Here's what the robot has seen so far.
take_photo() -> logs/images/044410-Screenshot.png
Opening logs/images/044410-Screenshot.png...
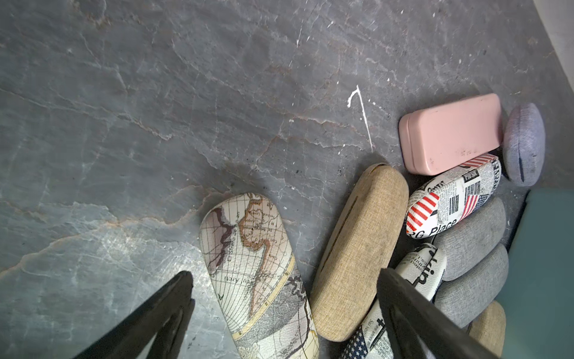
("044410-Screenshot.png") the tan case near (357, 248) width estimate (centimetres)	5.7
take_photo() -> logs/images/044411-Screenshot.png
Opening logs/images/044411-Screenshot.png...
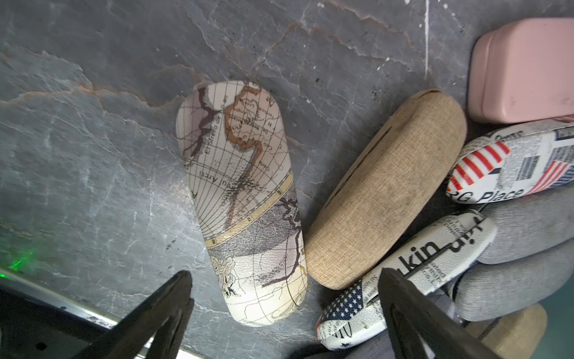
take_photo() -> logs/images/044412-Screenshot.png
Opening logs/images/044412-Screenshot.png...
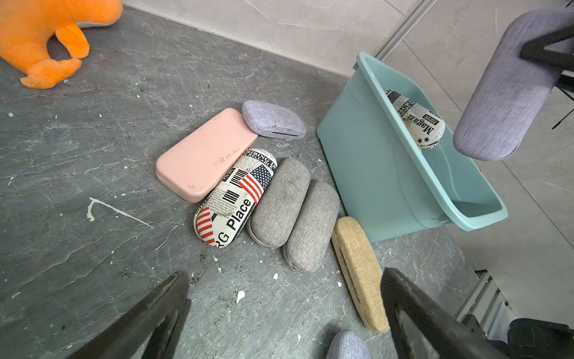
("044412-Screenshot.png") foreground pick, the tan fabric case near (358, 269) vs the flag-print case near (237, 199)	flag-print case
